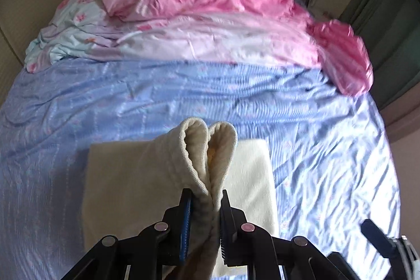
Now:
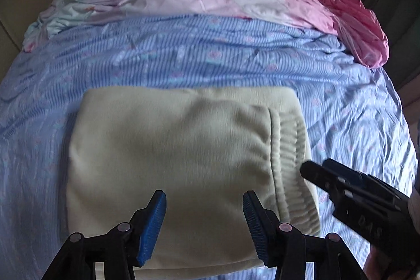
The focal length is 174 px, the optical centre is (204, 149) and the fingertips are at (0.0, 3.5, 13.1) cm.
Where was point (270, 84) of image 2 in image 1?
[246, 132]
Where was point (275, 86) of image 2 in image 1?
[249, 137]
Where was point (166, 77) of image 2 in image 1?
[160, 126]
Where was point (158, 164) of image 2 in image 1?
[152, 208]
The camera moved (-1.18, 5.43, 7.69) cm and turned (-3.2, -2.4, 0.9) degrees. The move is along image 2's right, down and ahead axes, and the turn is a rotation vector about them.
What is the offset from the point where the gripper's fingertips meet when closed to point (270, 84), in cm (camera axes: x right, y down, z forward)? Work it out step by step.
Same point in image 1: (246, 132)
Lens distortion: too large to triangulate
Estimated depth: about 26.7 cm
Right of the camera: about 11.3 cm
Down from the camera: about -11.2 cm
From the fingertips = (right, down, depth) - fingertips = (11.3, -11.2, 26.7) - (0.0, 3.5, 13.1) = (11.3, -14.7, 13.6) cm
Between the fingers? no
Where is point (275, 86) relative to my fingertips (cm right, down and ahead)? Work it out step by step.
Same point in image 1: (249, 137)
Lens distortion: too large to triangulate
Estimated depth: about 21.7 cm
Right of the camera: about 10.0 cm
Down from the camera: about -8.8 cm
From the fingertips = (right, down, depth) - fingertips = (10.0, -8.8, 21.7) - (0.0, 3.5, 13.1) = (10.0, -12.3, 8.6) cm
Between the fingers? no
